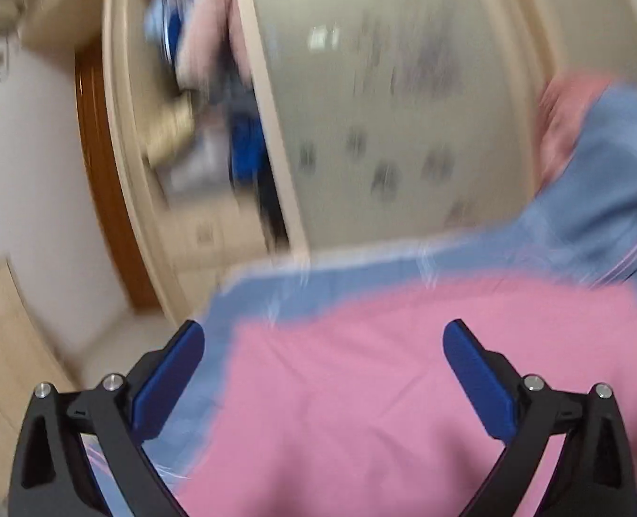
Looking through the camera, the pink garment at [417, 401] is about 7.6 inches away.
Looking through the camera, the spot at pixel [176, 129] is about 32.6 inches away.
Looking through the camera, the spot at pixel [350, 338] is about 11.0 inches away.
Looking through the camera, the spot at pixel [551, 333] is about 7.9 inches away.
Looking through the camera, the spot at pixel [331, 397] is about 8.6 inches away.
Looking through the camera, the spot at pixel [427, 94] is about 26.9 inches away.
